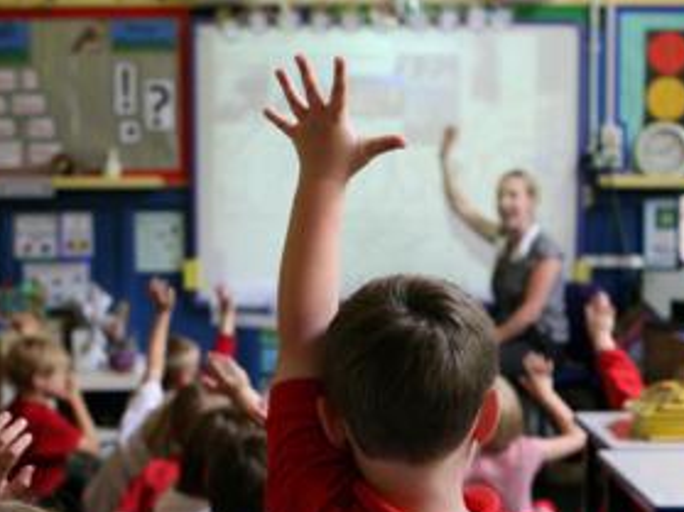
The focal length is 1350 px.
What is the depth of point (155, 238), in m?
6.070
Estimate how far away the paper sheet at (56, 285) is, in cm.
610.5
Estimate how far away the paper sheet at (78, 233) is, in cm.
606.6
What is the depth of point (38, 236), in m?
6.078
